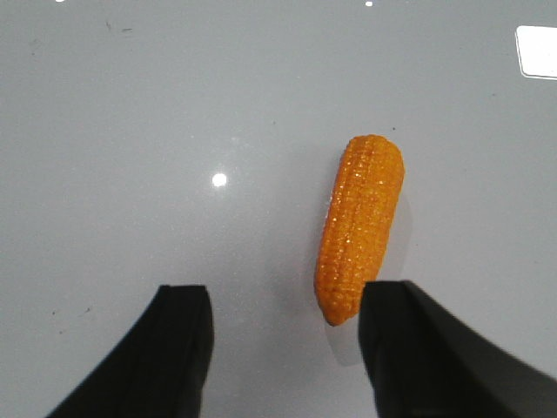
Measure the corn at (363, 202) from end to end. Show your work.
Actual size ≈ 13.2 cm
Endpoints: (334, 325), (380, 136)
Size in the image = √((380 - 334)² + (325 - 136)²) = 195 px
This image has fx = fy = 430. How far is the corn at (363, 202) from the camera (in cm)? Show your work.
Distance = focal length × actual size / size in the image = 430 × 13.2 / 195 = 29.1 cm
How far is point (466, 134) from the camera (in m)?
0.349
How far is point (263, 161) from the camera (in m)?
0.345
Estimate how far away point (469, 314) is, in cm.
28.1
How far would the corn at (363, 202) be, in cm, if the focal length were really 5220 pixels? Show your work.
Distance = focal length × actual size / size in the image = 5220 × 13.2 / 195 = 353.4 cm
